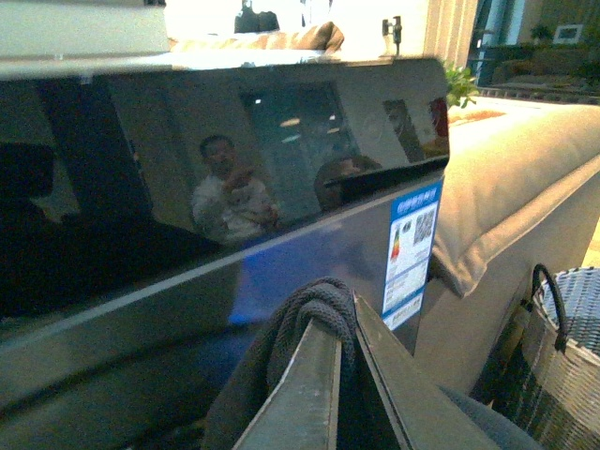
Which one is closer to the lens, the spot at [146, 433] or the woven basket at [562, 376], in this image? The spot at [146, 433]
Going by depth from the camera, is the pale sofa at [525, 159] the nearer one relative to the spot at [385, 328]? No
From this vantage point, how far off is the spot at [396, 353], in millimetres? 74 millimetres
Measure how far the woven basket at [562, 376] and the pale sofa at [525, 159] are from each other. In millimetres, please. 361 millimetres
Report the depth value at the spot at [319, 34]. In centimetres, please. 76.5 centimetres
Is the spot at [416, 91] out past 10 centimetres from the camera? Yes
